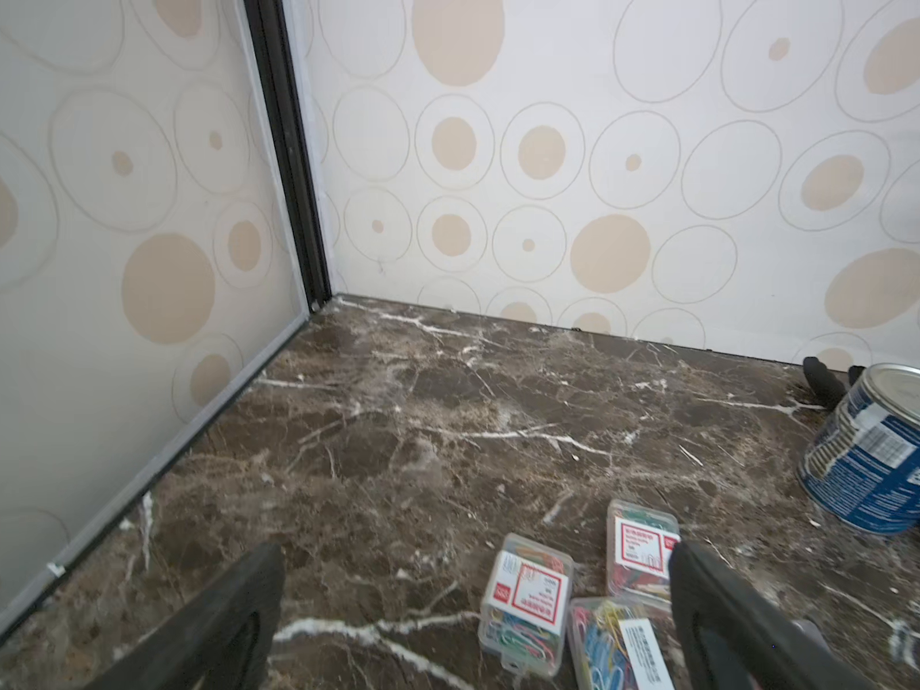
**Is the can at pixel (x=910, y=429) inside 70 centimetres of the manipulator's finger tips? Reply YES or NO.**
YES

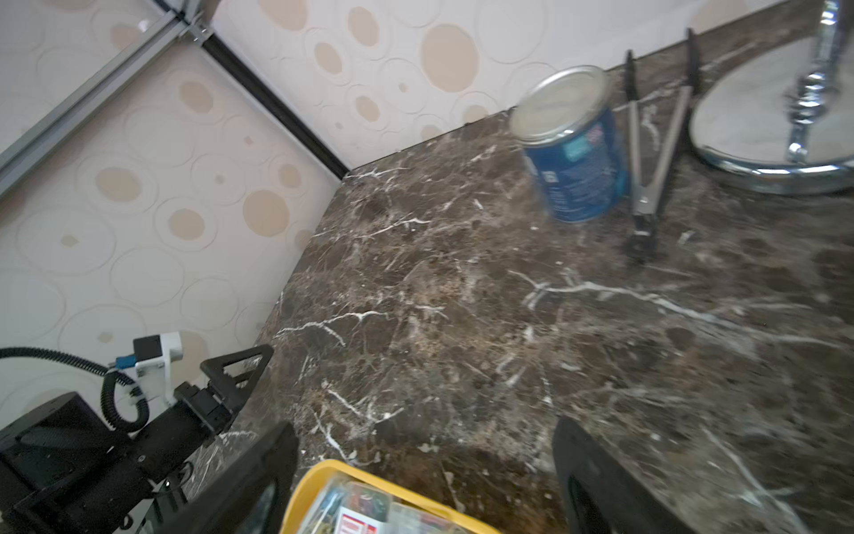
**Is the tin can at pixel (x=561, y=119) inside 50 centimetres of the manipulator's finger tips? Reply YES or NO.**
YES

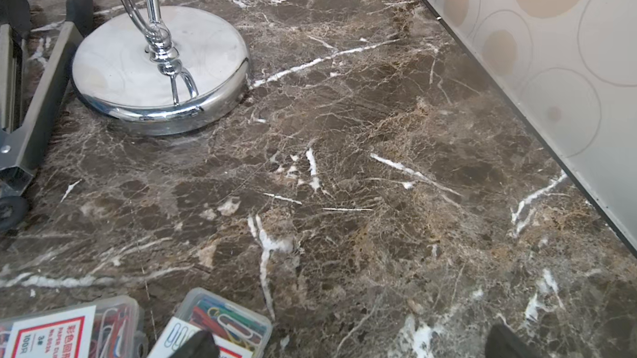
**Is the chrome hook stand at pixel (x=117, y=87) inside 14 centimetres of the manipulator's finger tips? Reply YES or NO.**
NO

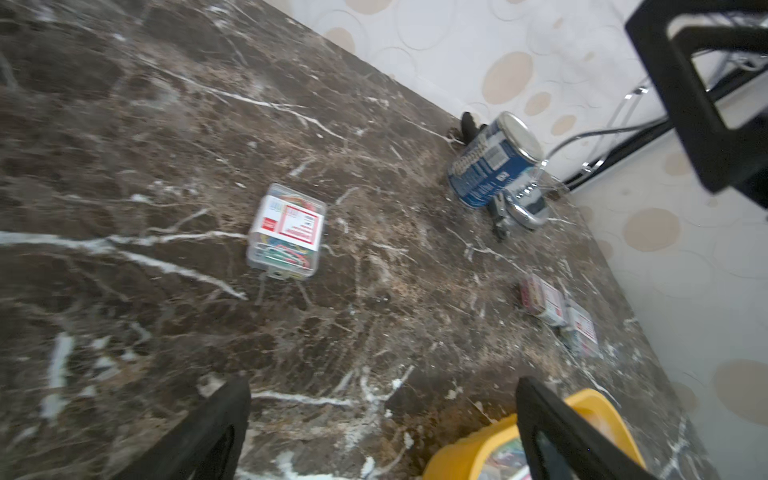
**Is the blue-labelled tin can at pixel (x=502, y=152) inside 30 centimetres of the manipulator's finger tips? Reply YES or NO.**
NO

